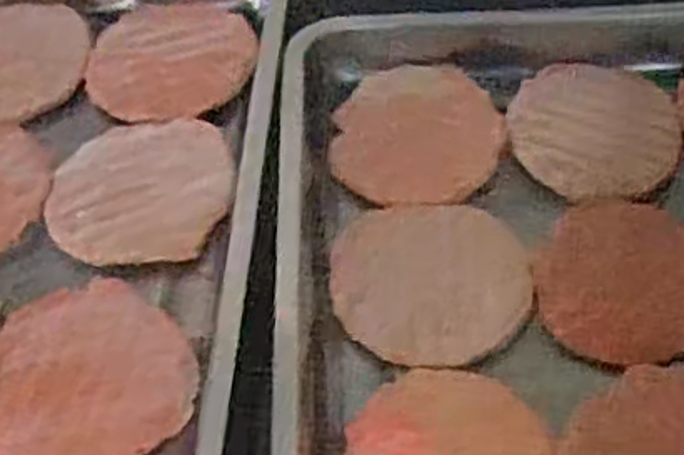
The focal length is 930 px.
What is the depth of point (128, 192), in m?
0.57
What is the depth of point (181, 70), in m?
0.63
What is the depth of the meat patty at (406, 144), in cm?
59.8
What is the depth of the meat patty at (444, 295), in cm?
53.5
